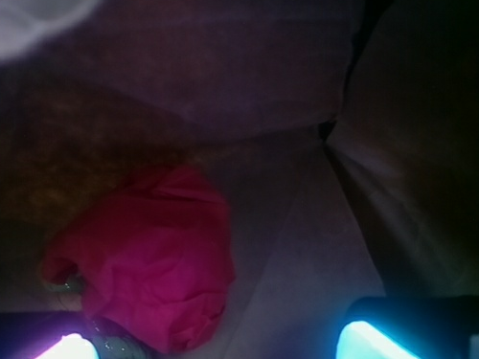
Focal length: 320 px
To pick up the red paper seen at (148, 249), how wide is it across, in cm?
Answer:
5.0
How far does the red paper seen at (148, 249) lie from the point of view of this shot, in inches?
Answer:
3.3
